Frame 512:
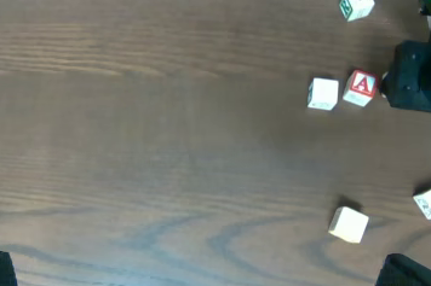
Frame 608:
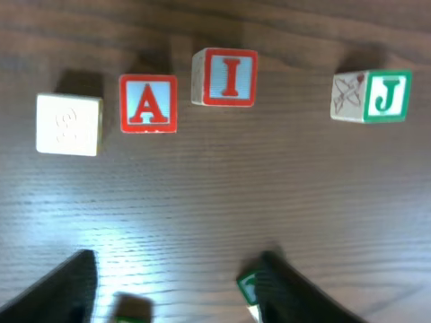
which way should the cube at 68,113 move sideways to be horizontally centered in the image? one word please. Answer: right
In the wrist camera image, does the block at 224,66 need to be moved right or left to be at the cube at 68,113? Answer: left
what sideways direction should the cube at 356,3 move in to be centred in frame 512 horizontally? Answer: left
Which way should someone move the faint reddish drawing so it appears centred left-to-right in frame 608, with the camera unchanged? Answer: left
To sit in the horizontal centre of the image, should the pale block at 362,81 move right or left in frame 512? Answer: left
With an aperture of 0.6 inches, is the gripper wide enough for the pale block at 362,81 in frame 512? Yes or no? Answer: no
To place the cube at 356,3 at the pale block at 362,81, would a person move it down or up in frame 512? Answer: down
